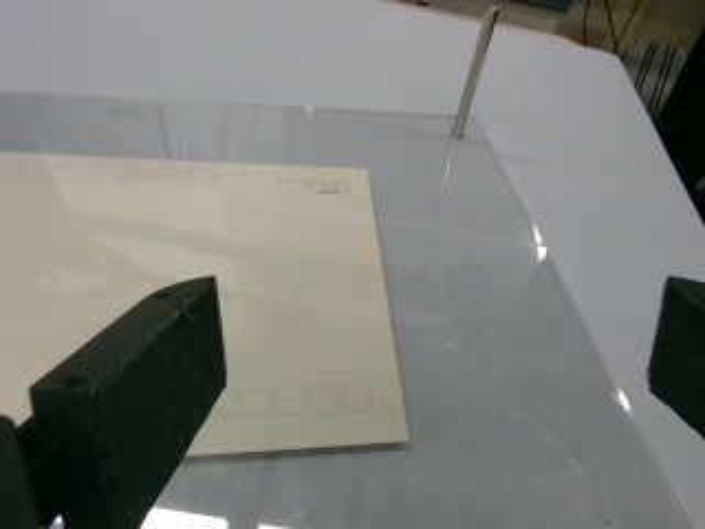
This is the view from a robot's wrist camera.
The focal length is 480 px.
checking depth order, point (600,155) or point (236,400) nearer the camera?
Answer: Point (236,400)
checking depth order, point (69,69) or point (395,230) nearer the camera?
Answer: Point (395,230)
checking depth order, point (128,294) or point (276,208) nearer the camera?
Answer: Point (128,294)
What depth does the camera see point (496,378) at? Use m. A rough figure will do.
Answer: 0.16 m
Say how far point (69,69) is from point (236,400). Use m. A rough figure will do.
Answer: 0.22 m
